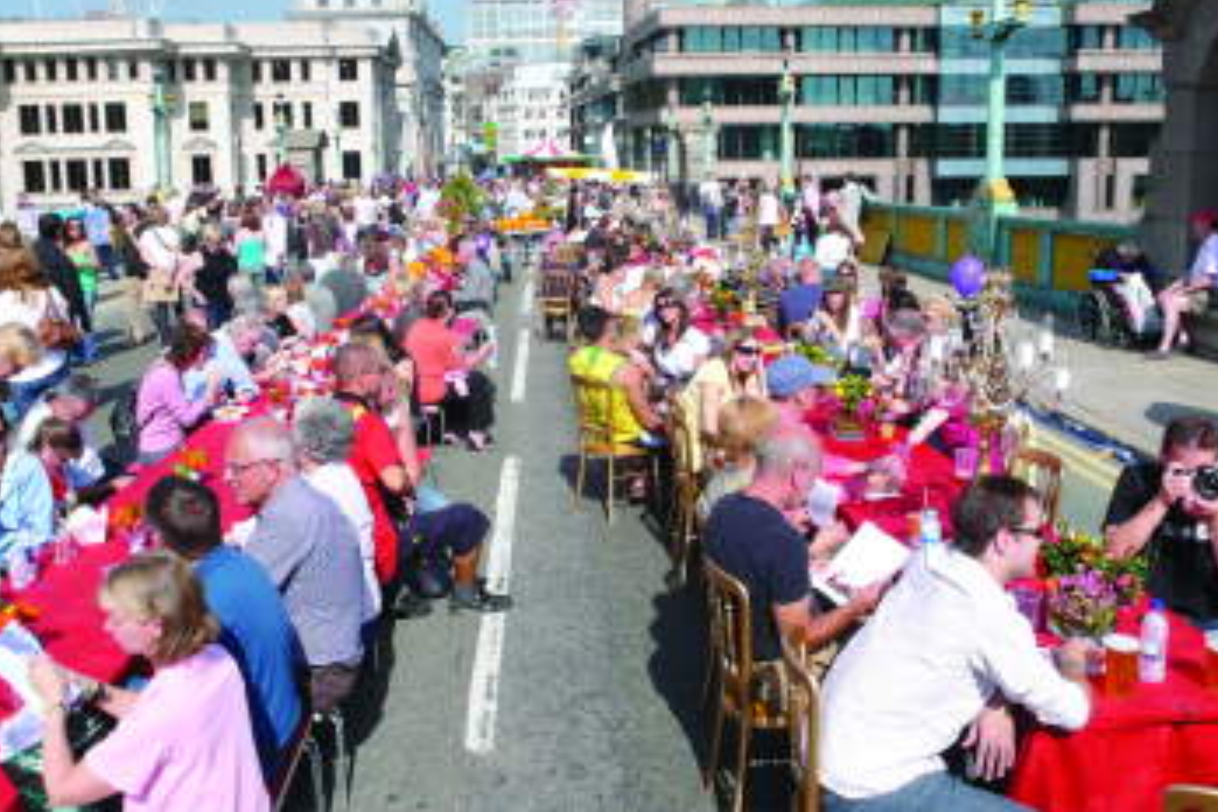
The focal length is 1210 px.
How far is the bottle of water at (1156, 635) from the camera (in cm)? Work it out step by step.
Endpoints: (1154, 599), (1154, 683)
Actual span ≈ 29.6 cm
Apparent span = 683 − 599 = 84 px
Distance from the camera = focal length × actual span ÷ apparent span = 1210 × 29.6 ÷ 84 = 426.4 cm
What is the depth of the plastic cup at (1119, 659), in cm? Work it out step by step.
Endpoints: (1121, 633), (1121, 693)
Actual span ≈ 21.0 cm
Apparent span = 693 − 633 = 60 px
Distance from the camera = focal length × actual span ÷ apparent span = 1210 × 21.0 ÷ 60 = 423.5 cm
